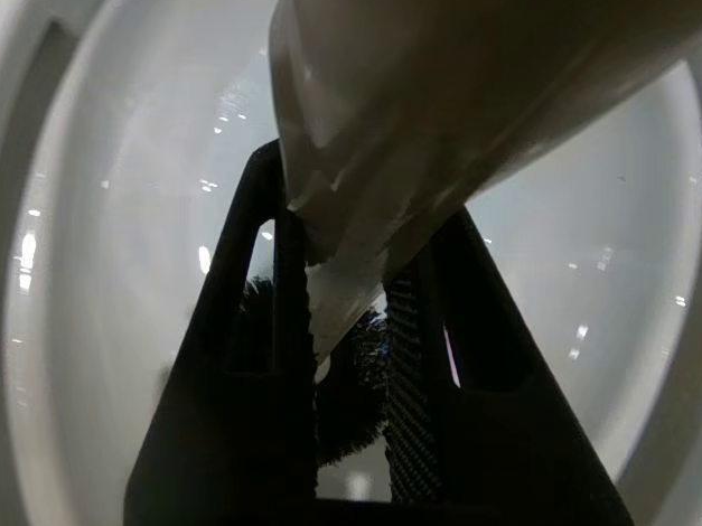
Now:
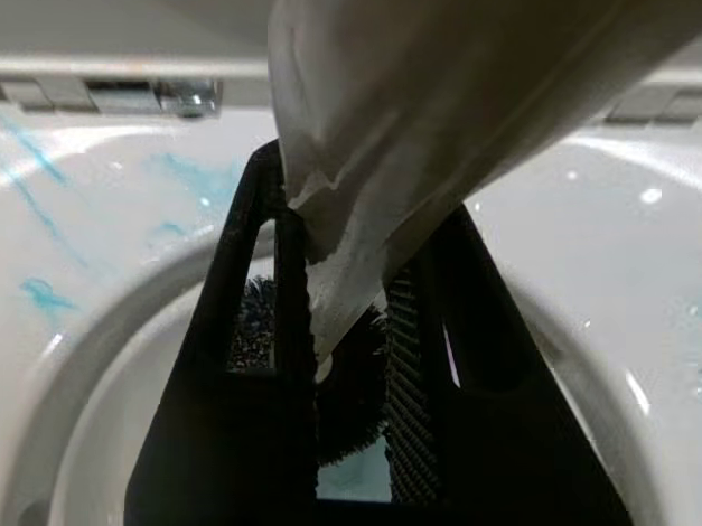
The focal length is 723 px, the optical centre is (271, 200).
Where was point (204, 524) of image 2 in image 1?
on the gripper
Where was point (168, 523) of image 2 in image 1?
on the gripper
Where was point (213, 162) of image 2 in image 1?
out of view
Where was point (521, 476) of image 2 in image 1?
on the gripper
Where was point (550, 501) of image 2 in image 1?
on the gripper
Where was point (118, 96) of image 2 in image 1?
out of view
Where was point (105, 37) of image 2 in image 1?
out of view
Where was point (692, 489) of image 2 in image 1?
out of view
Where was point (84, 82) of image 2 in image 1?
out of view
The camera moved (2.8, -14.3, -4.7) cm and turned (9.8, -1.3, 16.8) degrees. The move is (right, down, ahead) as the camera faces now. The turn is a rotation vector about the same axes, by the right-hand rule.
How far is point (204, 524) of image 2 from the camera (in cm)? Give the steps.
Same point in image 1: it moves with the camera, so can't triangulate
Depth by eye ≈ 6.9 cm
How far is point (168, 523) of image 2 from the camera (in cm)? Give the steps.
Same point in image 1: it moves with the camera, so can't triangulate
Depth by eye ≈ 6.9 cm
